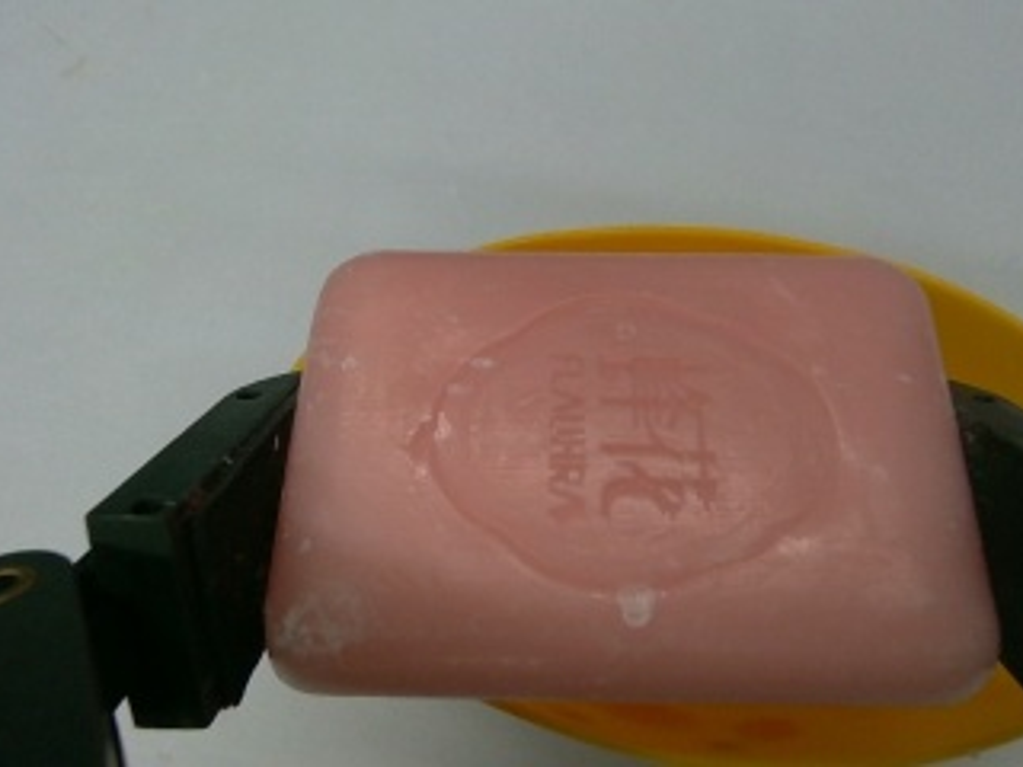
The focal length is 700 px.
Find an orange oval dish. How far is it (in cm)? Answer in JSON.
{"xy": [708, 736], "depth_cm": 9.4}
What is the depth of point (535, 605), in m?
0.068
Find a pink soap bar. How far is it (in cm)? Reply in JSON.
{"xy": [628, 490], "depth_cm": 7.2}
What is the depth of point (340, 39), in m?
0.214
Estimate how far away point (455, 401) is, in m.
0.077
